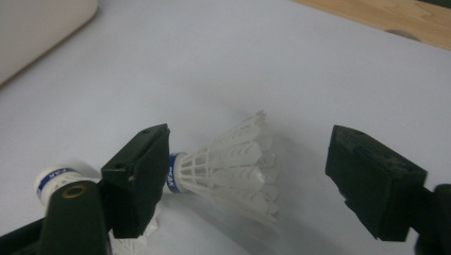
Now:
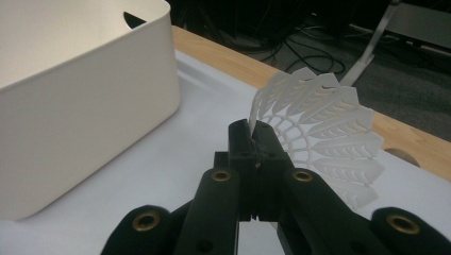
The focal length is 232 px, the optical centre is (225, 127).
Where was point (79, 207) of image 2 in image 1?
out of view
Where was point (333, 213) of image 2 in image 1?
on the gripper
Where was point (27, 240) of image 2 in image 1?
out of view
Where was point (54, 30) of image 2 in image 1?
out of view
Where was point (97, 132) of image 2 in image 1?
out of view
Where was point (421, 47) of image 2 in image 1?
out of view
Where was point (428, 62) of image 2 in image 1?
out of view
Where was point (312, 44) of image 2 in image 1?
out of view
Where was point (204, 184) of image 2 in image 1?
on the gripper
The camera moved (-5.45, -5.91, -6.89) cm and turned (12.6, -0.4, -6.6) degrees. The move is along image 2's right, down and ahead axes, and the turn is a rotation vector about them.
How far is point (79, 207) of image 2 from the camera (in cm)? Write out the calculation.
Match in image 1: out of view, so can't triangulate
Depth by eye ≈ 25.1 cm
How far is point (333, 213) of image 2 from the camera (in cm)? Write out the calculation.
Match in image 1: it moves with the camera, so can't triangulate
Depth by eye ≈ 5.7 cm
